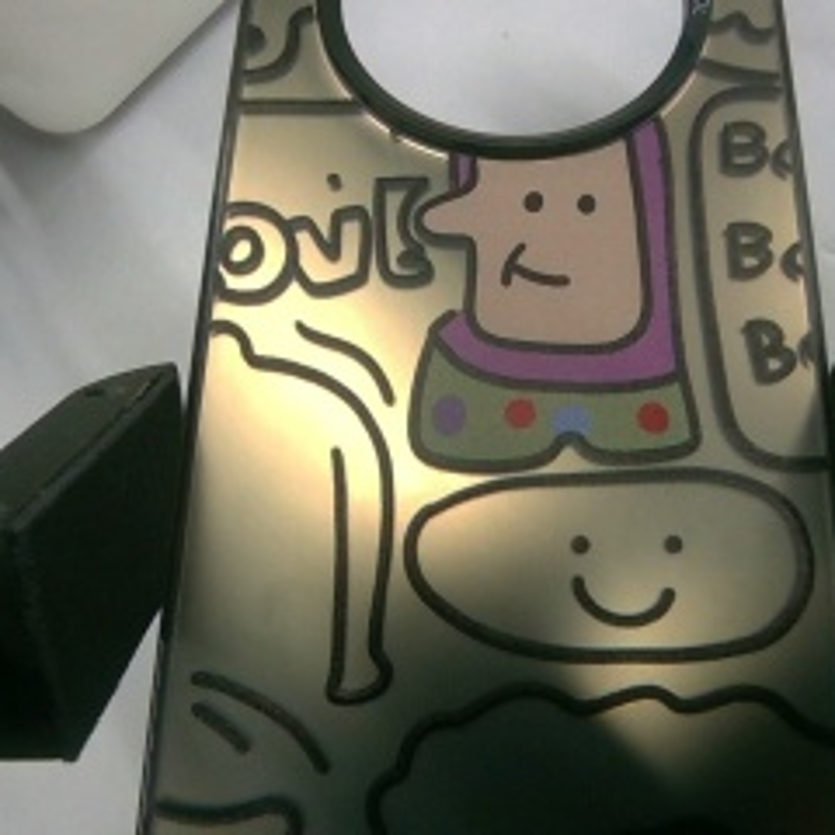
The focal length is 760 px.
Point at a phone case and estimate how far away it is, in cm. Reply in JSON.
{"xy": [506, 627], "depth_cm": 7.5}
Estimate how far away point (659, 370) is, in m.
0.081
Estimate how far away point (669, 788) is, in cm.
7.1
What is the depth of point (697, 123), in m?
0.089
